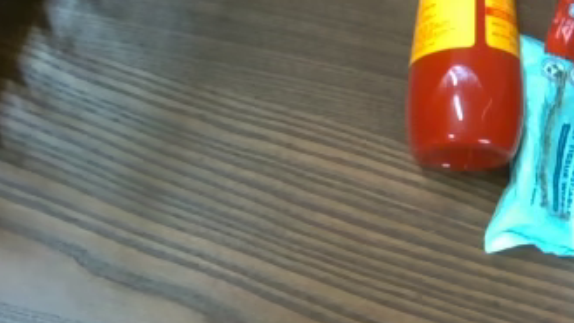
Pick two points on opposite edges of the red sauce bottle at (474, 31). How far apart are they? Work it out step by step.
Actual size ≈ 5.1 cm
Edges: (416, 31), (517, 31)
Size in pixels = 517 - 416 = 101 px
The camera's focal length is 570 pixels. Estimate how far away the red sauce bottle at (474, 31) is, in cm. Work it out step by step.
Distance from the camera = focal length · actual size / size in pixels = 570 · 5.1 / 101 = 28.8 cm
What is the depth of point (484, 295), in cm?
33.2
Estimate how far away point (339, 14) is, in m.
0.342
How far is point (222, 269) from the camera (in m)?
0.329
